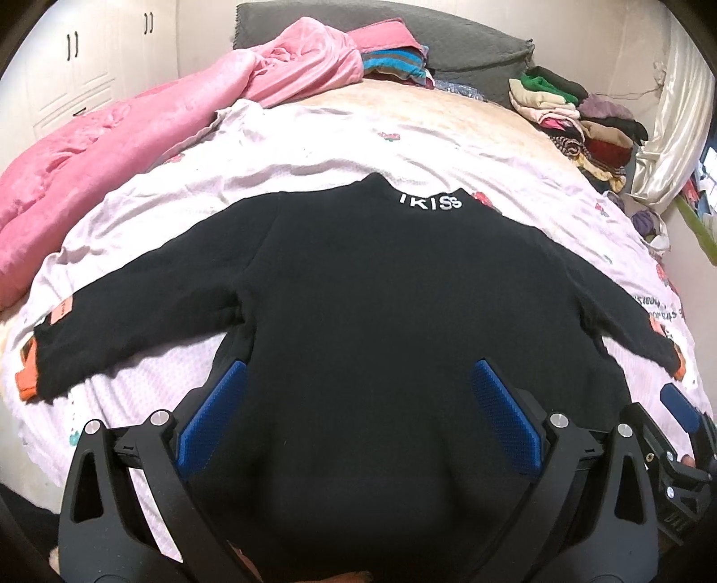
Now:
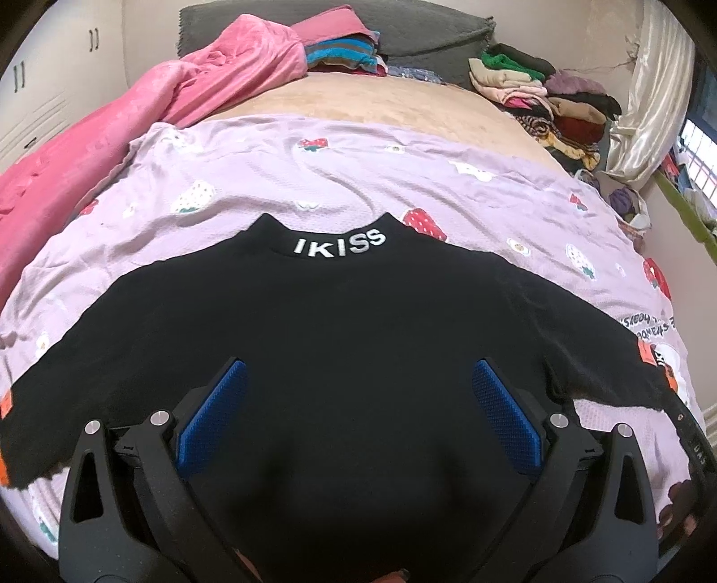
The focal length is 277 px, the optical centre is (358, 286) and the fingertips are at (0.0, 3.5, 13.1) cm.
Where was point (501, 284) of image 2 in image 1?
[541, 246]
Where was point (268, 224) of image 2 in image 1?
[378, 180]
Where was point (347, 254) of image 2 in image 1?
[437, 209]
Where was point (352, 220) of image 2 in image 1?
[434, 190]
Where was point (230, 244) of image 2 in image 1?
[349, 188]
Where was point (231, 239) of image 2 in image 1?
[349, 185]
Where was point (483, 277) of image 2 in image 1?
[528, 242]
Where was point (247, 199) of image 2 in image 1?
[353, 163]
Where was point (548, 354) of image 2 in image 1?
[580, 296]
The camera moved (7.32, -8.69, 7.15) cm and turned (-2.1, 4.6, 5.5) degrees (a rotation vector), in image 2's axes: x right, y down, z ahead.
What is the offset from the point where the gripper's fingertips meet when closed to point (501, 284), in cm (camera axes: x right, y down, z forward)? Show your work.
Same point in image 1: (541, 246)
Lens distortion: too large to triangulate
Estimated depth: about 25.9 cm
Right of the camera: about 14.9 cm
Down from the camera: about -0.1 cm
From the fingertips = (right, down, depth) - fingertips = (14.9, -0.1, 25.9) - (0.0, 3.5, 13.1) = (14.9, -3.6, 12.8) cm
If I closed now, would that point be between the fingertips? no
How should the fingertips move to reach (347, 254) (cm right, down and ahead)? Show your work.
Same point in image 1: (437, 209)
Lens distortion: too large to triangulate
Estimated depth: about 26.1 cm
Right of the camera = (x - centre x) * depth / focal length = (347 - 358) * 26.1 / 277 = -1.0 cm
Down from the camera = (y - centre y) * depth / focal length = (254 - 286) * 26.1 / 277 = -3.0 cm
From the fingertips = (right, down, depth) - fingertips = (-1.0, -3.0, 26.1) - (0.0, 3.5, 13.1) = (-1.0, -6.5, 13.0) cm
If I closed now, would that point be between the fingertips? no
